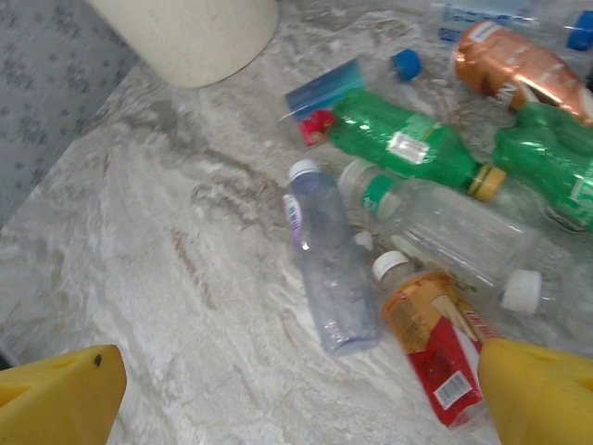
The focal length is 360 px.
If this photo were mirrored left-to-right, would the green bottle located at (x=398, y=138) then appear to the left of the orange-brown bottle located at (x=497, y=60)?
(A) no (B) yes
A
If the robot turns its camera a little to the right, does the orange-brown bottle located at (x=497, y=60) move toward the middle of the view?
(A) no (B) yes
B
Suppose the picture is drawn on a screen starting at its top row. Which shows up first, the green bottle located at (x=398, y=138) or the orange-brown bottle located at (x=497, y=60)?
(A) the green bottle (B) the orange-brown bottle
B
